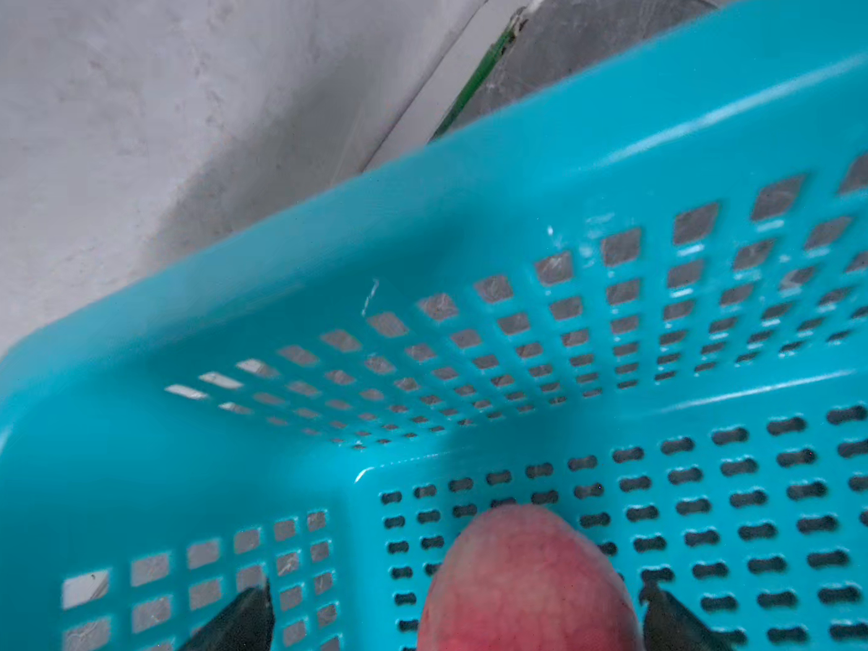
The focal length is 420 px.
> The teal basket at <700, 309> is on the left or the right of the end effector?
right
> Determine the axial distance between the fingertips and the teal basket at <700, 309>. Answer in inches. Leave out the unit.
0.9
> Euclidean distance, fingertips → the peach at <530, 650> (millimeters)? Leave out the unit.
16
